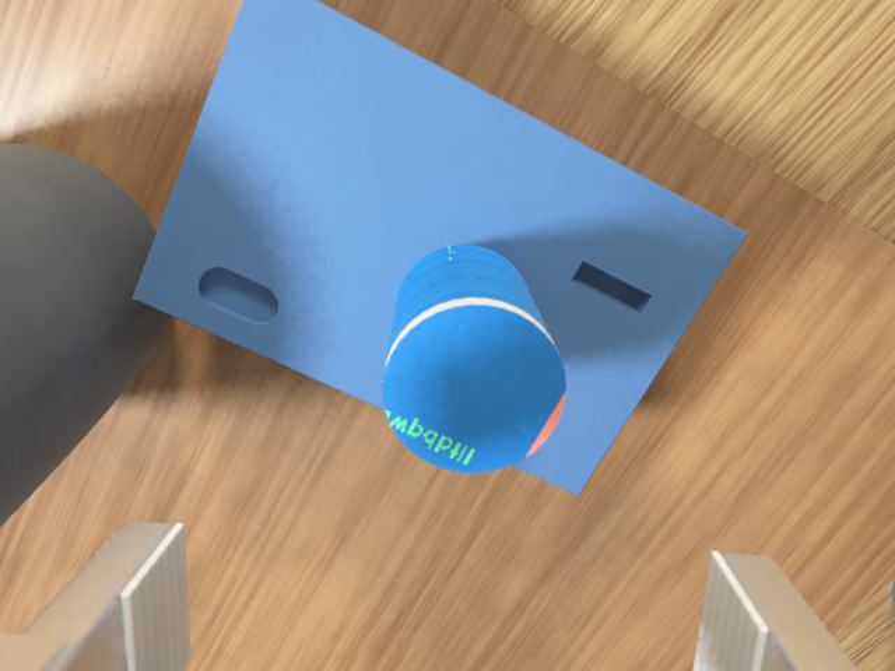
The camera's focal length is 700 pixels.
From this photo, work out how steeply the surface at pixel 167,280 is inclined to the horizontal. 0 deg
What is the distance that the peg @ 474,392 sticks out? 0.06 metres
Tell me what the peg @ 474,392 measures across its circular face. 0.04 metres
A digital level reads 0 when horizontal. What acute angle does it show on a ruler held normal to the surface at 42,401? 1 deg
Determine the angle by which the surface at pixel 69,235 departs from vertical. 2 deg
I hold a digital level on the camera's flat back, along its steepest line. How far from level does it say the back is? 19 deg
